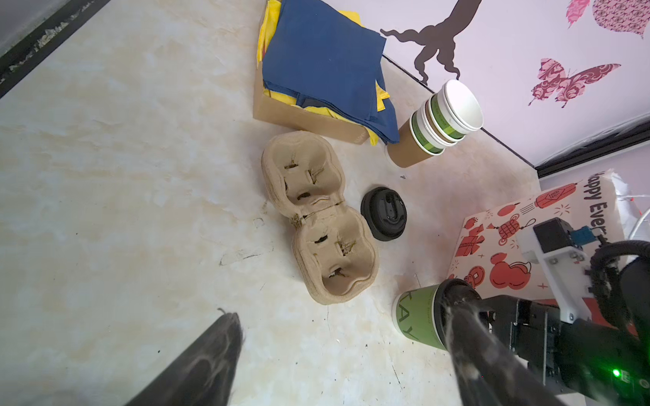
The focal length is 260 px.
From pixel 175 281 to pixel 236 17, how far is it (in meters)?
0.409

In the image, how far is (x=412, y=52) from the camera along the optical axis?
2.081 feet

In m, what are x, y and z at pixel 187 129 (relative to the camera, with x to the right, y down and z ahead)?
(-0.185, -0.096, 0.359)

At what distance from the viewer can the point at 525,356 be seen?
9.04 inches

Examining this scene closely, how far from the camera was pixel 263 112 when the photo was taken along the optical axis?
0.392m

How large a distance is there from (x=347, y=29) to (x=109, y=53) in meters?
0.369

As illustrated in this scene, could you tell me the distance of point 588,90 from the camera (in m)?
0.621

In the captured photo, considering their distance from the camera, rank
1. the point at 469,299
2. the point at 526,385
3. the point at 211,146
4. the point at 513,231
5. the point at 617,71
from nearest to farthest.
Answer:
the point at 526,385, the point at 469,299, the point at 211,146, the point at 513,231, the point at 617,71

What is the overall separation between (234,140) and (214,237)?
133 millimetres

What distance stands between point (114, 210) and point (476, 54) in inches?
30.59

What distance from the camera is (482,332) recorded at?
79 mm

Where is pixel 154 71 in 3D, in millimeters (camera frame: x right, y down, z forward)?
(-232, -170, 361)

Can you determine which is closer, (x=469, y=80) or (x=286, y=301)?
(x=286, y=301)

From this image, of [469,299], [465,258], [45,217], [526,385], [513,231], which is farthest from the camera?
[465,258]

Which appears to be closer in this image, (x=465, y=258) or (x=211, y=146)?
(x=211, y=146)

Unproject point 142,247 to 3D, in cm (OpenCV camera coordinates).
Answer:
(-19.9, 4.4, 30.6)

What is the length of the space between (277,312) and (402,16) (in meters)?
0.634

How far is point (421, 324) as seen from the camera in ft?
1.170

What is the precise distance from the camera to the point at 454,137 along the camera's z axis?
0.401m

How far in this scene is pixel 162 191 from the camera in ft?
1.075

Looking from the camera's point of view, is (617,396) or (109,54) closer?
(617,396)

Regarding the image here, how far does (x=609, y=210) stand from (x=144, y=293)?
557 mm

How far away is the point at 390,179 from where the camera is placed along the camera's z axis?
504 mm
